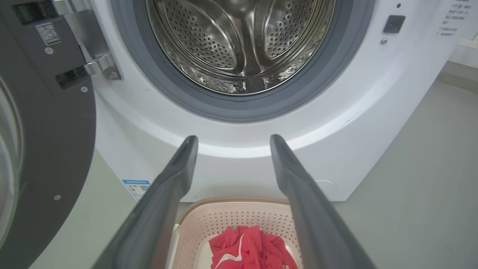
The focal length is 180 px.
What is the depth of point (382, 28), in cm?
24.2
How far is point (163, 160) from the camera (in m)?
0.401
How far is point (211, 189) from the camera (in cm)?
47.7
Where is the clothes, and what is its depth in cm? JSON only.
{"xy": [250, 248], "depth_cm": 34.8}
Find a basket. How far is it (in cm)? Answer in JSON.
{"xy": [231, 220], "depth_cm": 45.2}
